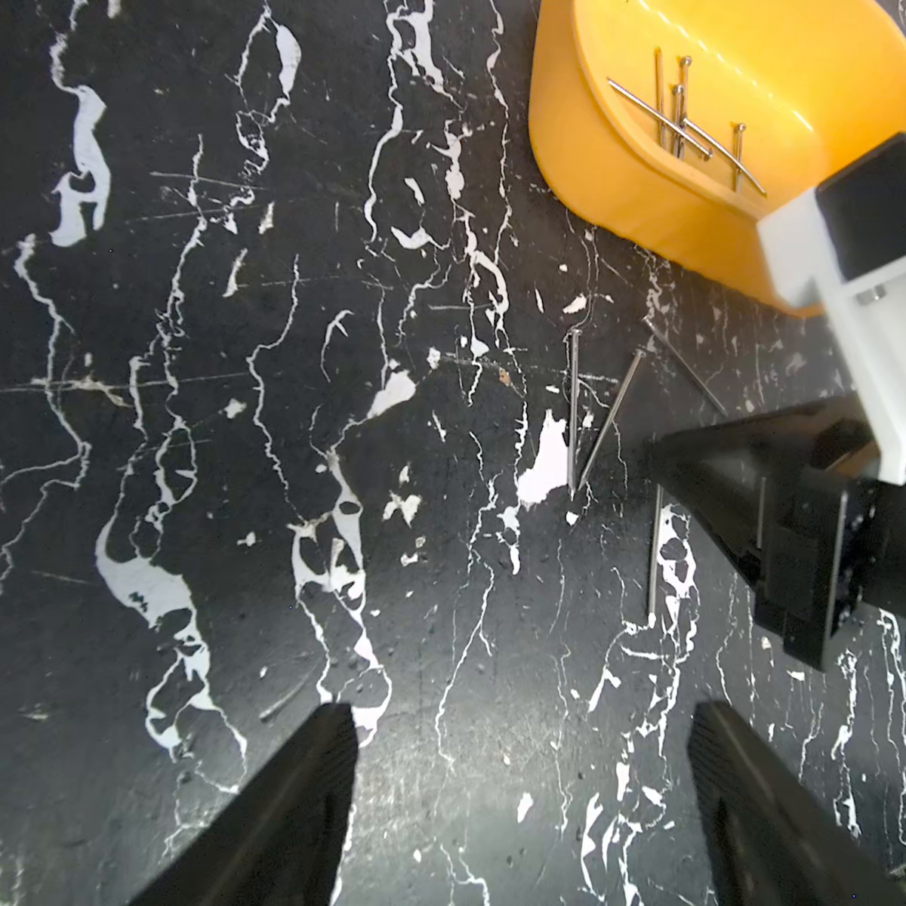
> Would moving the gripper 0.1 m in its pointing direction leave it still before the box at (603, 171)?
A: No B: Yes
B
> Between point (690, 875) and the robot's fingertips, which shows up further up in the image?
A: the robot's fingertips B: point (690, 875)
A
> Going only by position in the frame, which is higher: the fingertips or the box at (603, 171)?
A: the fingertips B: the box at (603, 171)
B
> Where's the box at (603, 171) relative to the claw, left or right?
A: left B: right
B
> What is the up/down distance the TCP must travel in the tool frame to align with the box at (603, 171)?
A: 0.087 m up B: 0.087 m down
A
